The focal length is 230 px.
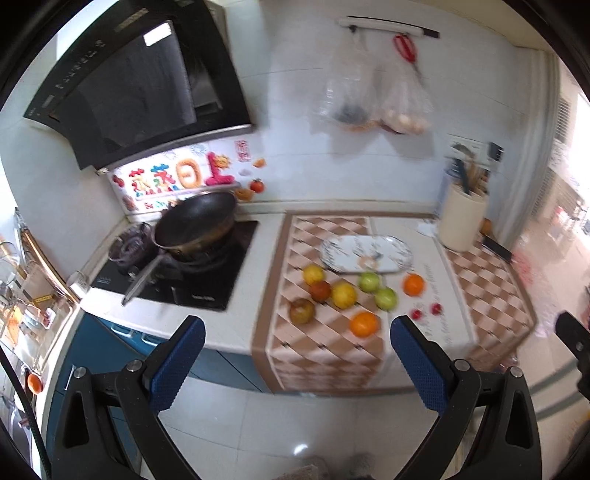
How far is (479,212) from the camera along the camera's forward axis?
1.752ft

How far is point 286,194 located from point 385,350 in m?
0.651

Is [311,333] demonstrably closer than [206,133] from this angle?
Yes

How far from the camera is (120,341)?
760mm

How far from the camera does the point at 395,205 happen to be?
0.827 m

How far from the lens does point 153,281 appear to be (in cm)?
66.6

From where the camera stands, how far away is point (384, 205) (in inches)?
32.79

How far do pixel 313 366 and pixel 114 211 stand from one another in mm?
1211

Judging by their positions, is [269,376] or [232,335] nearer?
[232,335]

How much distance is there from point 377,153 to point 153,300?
898 millimetres

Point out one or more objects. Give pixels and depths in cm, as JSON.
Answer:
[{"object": "empty oval patterned plate", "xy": [365, 254], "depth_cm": 68.1}, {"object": "range hood", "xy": [140, 85], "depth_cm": 37.0}]

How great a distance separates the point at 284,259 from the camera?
707 millimetres

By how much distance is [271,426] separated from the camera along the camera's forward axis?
0.924 meters

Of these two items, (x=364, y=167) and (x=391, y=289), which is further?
(x=364, y=167)

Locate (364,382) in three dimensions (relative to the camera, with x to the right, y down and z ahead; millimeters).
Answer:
(205, 398, 580)

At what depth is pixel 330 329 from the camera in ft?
1.697

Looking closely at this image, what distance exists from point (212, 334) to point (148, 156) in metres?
0.679

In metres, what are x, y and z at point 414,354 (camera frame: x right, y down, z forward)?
(0.054, 0.048, 0.086)
